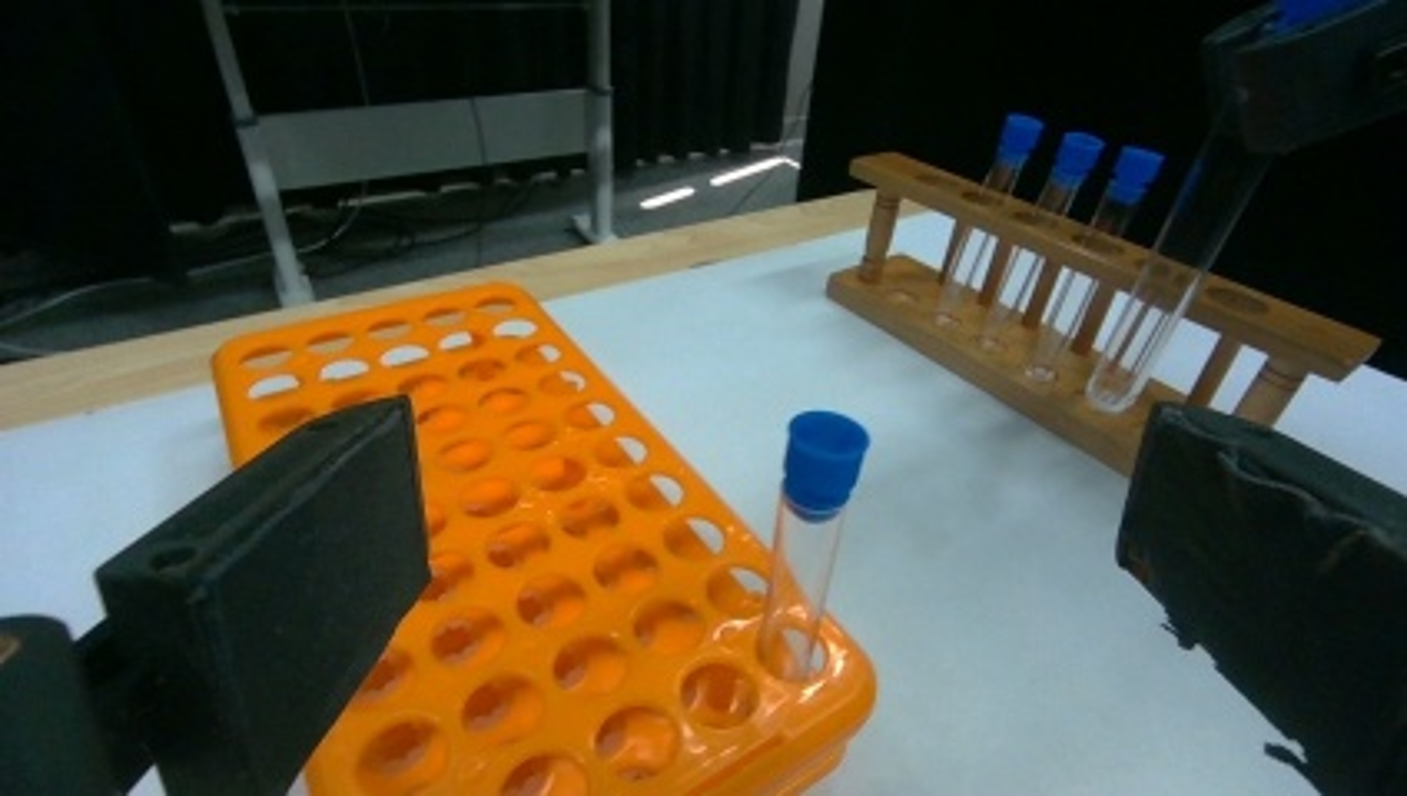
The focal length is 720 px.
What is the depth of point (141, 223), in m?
1.331
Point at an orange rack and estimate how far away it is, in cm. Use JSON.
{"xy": [569, 678], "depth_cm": 17.7}
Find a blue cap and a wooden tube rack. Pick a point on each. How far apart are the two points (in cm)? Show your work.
Blue cap: at (827, 439), depth ~ 14.5 cm
Wooden tube rack: at (887, 290), depth ~ 42.7 cm
Difference in the image plane ~ 11.1 cm
Depth difference = 42.7 - 14.5 = 28.2 cm
Total distance = sqrt(difference in the image plane**2 + depth difference**2) = sqrt(11.1**2 + 28.2**2) = 30.3 cm
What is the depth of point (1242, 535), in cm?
7.0
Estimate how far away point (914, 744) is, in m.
0.216
